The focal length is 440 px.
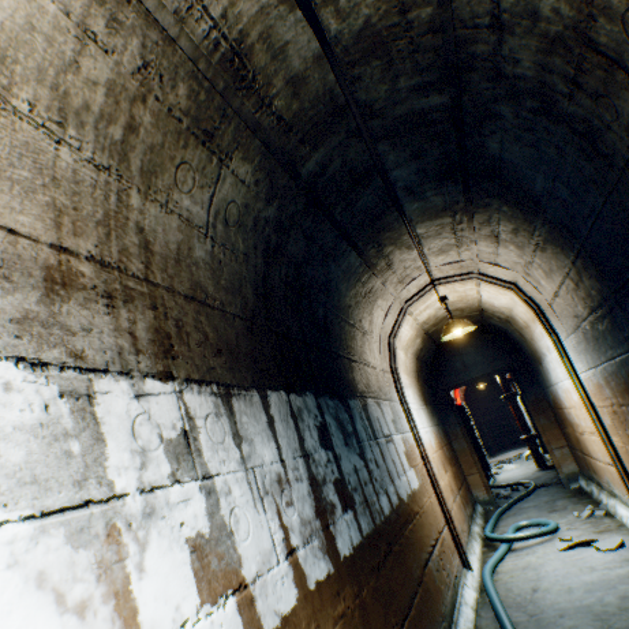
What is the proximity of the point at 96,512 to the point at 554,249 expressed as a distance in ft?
10.6

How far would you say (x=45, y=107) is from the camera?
1.21m

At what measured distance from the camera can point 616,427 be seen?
145 inches

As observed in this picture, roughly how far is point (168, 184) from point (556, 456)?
25.2ft

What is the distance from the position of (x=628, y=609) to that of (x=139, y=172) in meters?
3.93

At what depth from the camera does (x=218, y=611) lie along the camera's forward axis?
111cm

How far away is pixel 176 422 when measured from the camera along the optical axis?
51.3 inches

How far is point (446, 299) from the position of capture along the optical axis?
5.55 m

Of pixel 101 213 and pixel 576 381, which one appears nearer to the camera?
pixel 101 213

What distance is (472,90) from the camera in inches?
85.3

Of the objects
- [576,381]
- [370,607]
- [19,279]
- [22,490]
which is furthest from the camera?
[576,381]

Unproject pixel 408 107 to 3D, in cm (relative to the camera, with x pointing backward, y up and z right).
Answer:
(-233, 103, 47)

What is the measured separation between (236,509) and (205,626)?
37cm

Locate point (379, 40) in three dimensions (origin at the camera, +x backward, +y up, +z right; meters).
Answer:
(-1.92, 1.11, 0.26)

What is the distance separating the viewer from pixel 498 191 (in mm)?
3008

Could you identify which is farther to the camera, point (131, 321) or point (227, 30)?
point (227, 30)

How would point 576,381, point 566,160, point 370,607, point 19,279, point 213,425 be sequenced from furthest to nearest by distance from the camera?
point 576,381
point 566,160
point 370,607
point 213,425
point 19,279

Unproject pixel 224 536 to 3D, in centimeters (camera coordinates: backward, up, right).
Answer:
(-126, -68, -28)

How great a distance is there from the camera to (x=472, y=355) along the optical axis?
8.00 meters

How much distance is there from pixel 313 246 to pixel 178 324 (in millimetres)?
1458

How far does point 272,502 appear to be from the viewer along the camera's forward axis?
158 centimetres

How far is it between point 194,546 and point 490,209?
3.02 m
